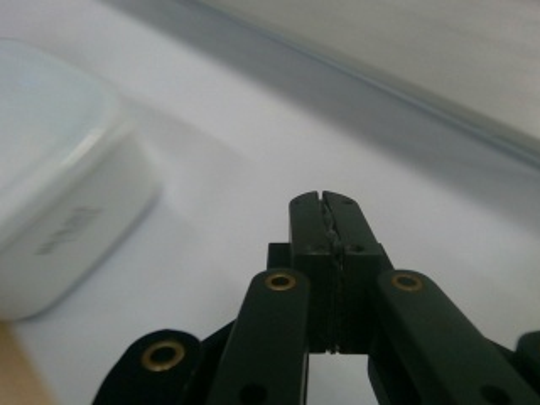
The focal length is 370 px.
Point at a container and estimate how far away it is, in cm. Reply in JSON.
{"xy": [44, 184], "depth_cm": 13.7}
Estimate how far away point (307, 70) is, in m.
0.259
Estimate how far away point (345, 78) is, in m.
0.251
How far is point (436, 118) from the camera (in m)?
0.223
